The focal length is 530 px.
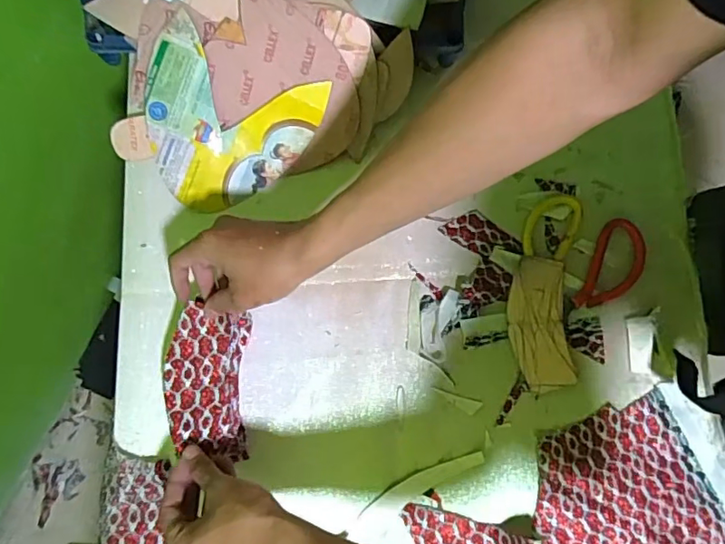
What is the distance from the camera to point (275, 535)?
1.217 ft

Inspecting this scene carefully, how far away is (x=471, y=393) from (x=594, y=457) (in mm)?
135

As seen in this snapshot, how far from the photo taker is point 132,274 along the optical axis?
1.789 ft

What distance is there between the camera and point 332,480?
1.697 ft

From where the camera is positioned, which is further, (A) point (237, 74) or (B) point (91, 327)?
(B) point (91, 327)

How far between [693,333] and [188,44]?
581 millimetres

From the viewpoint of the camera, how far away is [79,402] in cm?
121.7

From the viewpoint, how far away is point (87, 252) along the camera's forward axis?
1.129 metres

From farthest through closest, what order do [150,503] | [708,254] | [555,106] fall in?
[708,254], [150,503], [555,106]

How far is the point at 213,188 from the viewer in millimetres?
553

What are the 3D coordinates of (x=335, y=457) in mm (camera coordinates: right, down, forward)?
(-26, 181, 521)

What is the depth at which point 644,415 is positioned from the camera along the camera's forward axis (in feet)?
1.768

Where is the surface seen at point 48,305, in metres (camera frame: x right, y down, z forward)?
(-0.673, 0.071, 1.145)

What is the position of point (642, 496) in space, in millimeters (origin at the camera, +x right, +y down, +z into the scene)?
(271, 218, 519)

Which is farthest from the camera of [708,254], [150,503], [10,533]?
[10,533]

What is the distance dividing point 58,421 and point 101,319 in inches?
10.01

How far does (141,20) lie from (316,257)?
0.302m

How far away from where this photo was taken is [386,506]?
0.512 m

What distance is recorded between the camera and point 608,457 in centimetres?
52.9

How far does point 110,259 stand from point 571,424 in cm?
99.3

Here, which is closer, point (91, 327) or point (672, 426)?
point (672, 426)

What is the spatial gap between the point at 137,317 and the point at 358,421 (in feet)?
0.813

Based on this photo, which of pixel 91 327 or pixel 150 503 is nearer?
pixel 150 503
